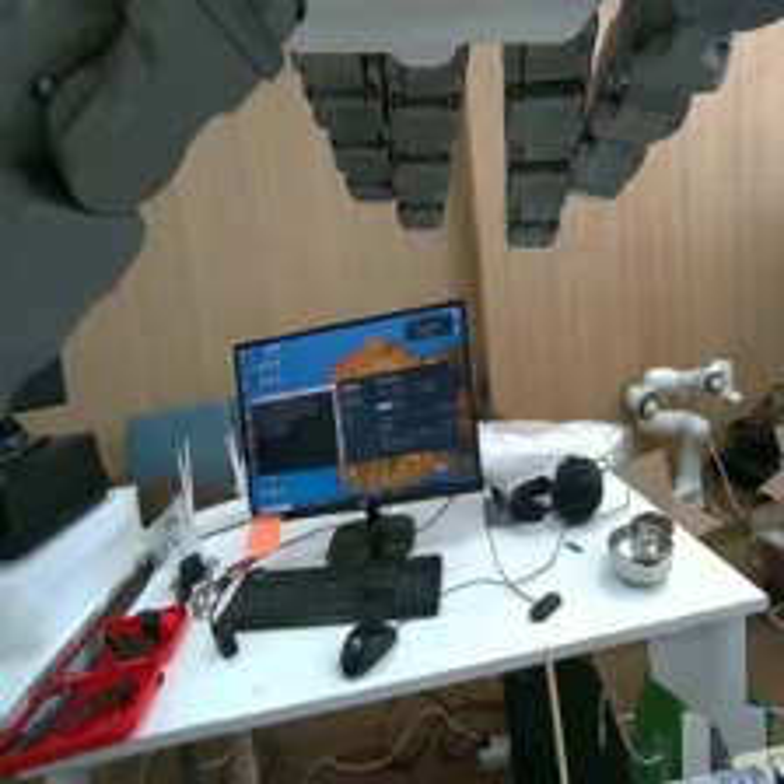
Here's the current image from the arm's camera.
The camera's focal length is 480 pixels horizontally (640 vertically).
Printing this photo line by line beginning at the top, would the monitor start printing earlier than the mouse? yes
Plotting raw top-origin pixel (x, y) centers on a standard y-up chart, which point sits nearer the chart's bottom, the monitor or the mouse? the monitor
